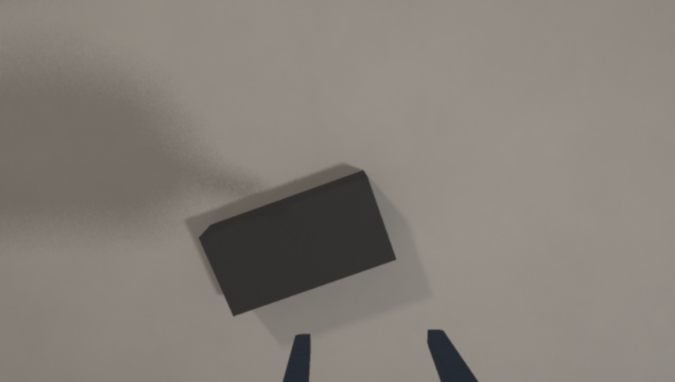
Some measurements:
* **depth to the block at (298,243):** 0.24 m
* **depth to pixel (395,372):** 0.29 m
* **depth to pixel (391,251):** 0.25 m
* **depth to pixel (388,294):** 0.28 m
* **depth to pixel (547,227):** 0.27 m
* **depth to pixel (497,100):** 0.26 m
